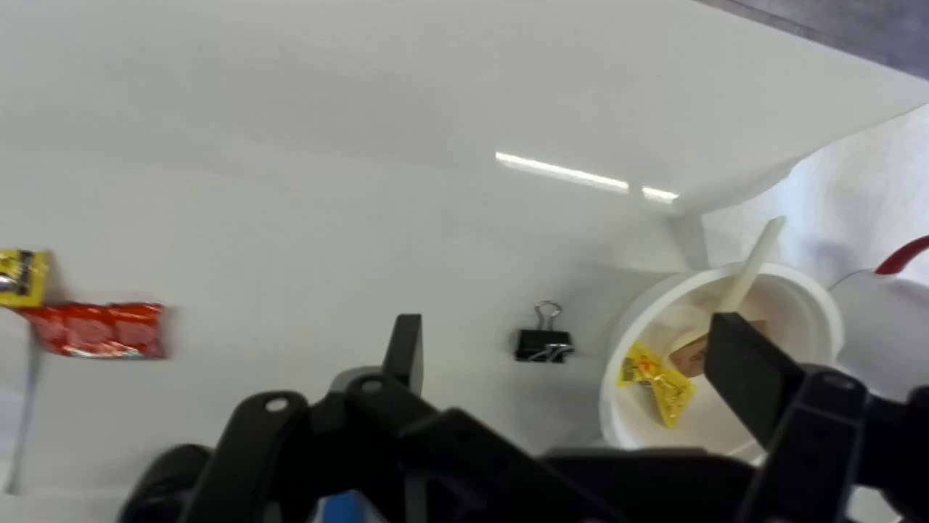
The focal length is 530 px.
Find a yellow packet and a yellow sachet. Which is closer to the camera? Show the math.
Yellow packet: pixel (657, 383), depth ≈ 35.6 cm
Yellow sachet: pixel (21, 278), depth ≈ 26.3 cm
Compare the depths: 26.3 < 35.6
Closer: yellow sachet
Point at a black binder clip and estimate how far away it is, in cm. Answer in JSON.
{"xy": [544, 346], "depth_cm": 33.3}
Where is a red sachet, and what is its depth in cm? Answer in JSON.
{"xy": [102, 331], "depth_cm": 27.7}
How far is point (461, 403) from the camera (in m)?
0.348
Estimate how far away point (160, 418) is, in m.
0.313
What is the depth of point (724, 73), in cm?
29.9
